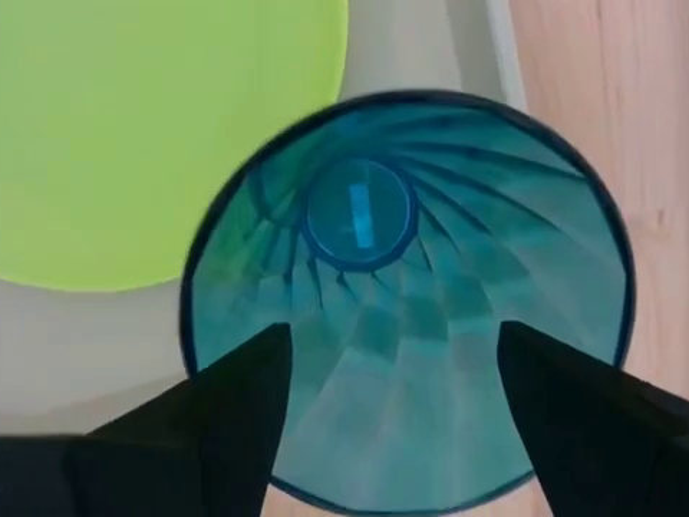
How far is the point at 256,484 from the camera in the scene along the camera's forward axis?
0.08 m

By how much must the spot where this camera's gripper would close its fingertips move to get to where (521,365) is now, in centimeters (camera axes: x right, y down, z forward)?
(2.4, 0.2, -1.7)

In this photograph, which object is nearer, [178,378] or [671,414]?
[671,414]

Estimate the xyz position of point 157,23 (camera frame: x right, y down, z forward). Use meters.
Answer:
(-0.086, -0.108, 0.212)

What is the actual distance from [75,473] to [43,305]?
0.836 feet

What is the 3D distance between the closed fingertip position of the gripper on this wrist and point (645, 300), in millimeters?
224

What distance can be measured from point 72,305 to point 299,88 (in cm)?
16.6

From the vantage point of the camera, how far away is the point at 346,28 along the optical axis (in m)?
0.21

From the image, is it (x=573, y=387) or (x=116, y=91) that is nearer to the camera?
(x=573, y=387)

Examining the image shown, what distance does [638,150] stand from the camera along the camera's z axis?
0.799ft

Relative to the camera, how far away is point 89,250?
229 mm

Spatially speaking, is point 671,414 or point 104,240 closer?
point 671,414

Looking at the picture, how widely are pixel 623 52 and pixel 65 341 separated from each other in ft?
1.09

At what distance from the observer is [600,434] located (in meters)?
0.07

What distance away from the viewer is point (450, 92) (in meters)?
0.23

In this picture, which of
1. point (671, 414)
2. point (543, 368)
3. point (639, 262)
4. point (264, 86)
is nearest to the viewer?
point (671, 414)

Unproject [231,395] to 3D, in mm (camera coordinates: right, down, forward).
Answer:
(-17, 20, 69)

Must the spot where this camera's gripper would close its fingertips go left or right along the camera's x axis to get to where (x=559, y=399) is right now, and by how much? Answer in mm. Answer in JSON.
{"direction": "right", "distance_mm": 26}

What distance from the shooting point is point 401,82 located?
0.23m

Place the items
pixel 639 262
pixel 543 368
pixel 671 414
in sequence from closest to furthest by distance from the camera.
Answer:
pixel 671 414 → pixel 543 368 → pixel 639 262

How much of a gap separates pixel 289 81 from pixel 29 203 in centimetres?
13.9

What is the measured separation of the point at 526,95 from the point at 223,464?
0.760ft

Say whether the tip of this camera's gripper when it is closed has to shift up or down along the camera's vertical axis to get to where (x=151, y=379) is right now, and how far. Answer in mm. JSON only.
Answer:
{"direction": "down", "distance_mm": 50}

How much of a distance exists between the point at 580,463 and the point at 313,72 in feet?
0.62

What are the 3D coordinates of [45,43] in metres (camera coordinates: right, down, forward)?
(-0.137, -0.099, 0.212)

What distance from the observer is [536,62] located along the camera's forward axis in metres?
0.23

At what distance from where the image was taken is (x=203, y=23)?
0.21m
